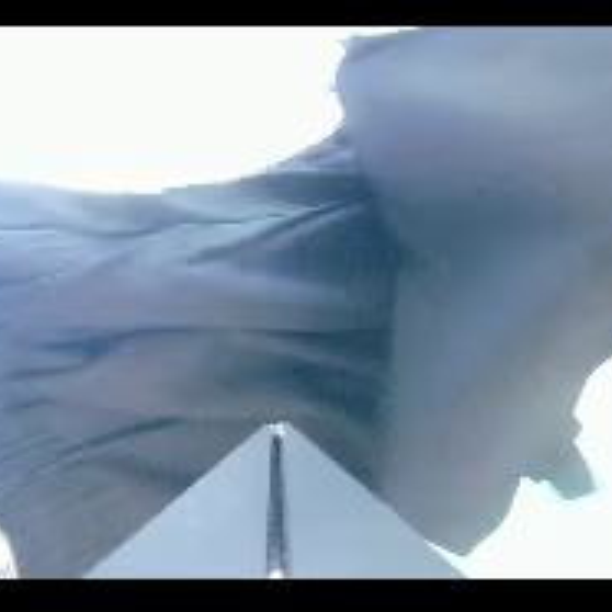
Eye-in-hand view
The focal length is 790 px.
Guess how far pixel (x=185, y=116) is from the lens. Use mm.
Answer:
Close to 406 mm.
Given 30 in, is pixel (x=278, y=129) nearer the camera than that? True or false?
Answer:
True.
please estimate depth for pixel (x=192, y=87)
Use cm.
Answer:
About 41.1 cm.
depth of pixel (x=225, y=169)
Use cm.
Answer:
Roughly 40.7 cm from the viewpoint.
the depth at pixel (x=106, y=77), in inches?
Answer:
15.5 in or so.
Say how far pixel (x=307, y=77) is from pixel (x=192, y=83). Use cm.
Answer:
About 6.6 cm.
